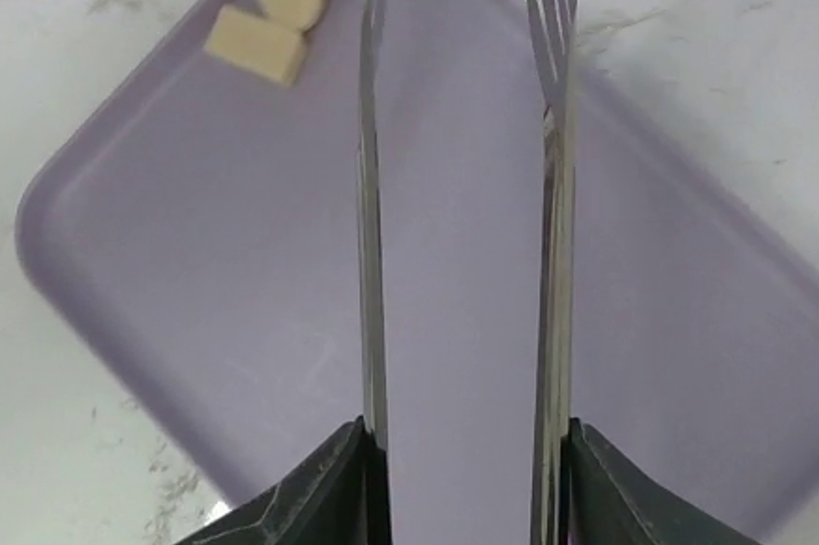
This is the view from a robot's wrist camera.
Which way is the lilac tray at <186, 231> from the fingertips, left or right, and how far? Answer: 119 millimetres left
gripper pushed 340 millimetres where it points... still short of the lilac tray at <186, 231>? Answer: no
